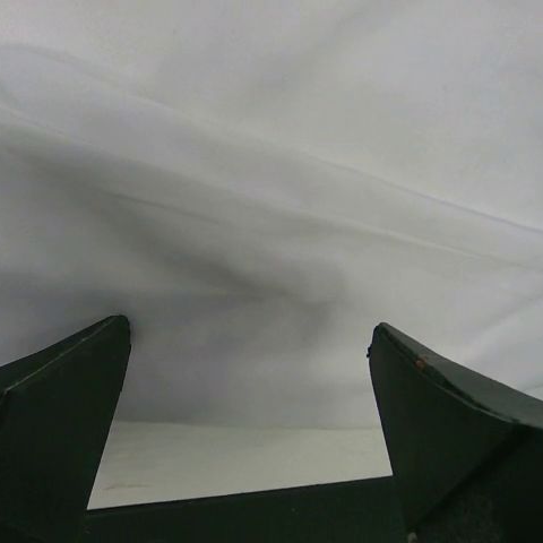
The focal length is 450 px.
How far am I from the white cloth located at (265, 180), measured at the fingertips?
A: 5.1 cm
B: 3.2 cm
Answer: A
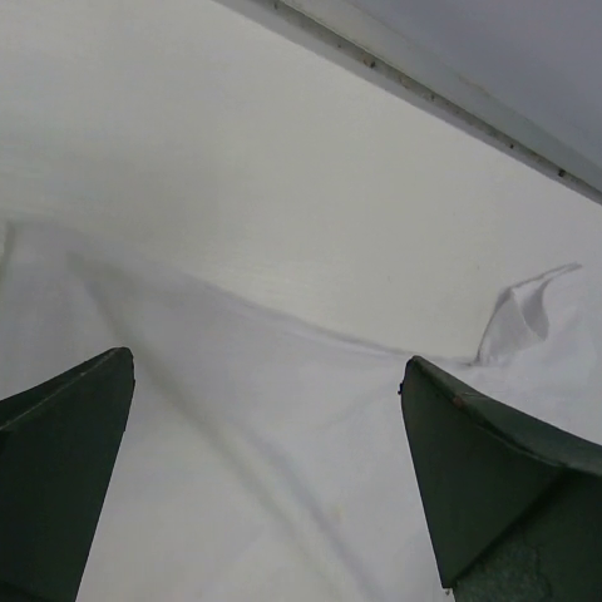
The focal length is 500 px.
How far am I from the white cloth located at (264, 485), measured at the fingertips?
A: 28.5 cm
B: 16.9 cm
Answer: B
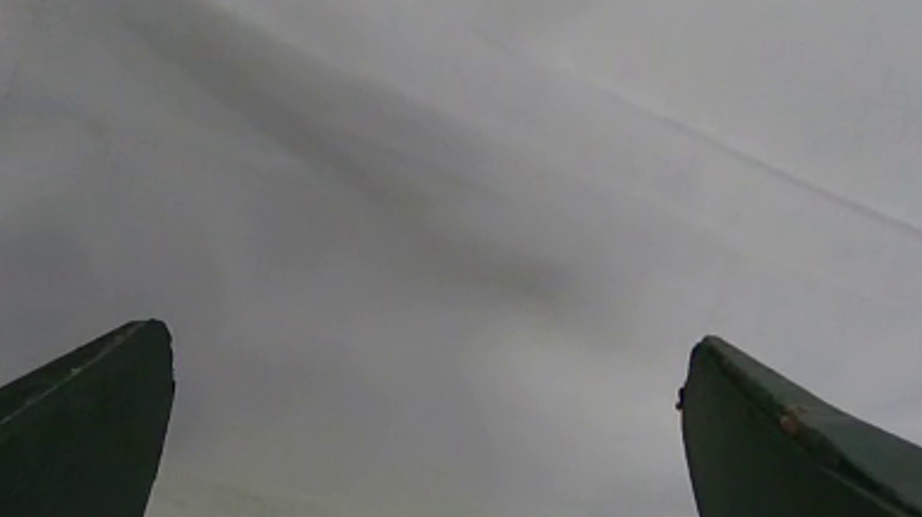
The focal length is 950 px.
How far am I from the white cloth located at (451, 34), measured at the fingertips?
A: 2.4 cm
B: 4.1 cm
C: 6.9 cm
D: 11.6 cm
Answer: C
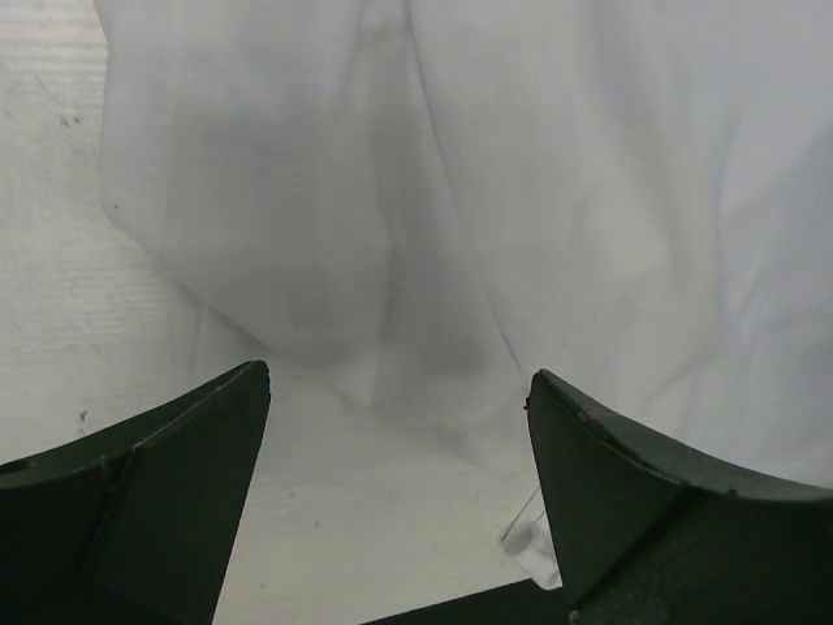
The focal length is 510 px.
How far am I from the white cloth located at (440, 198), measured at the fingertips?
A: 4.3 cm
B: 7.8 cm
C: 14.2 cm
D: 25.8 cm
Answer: B
